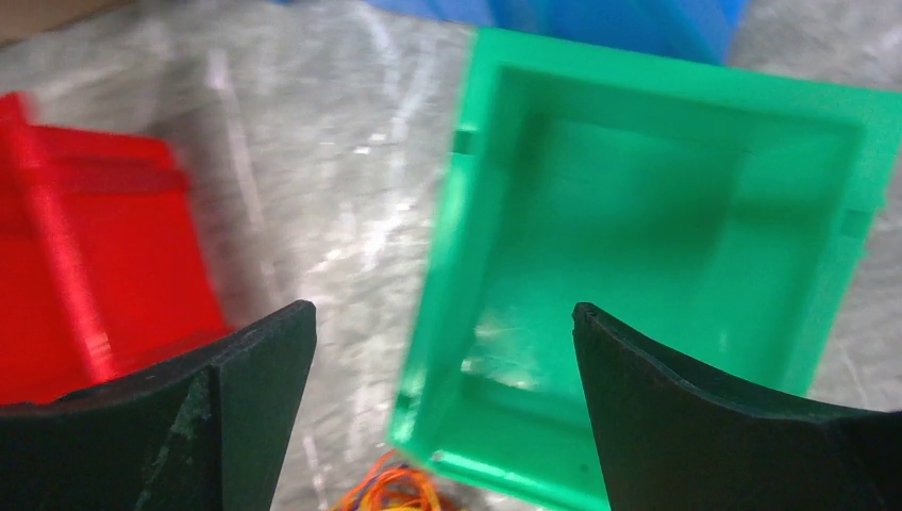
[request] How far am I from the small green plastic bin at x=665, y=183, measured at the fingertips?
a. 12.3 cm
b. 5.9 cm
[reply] a.
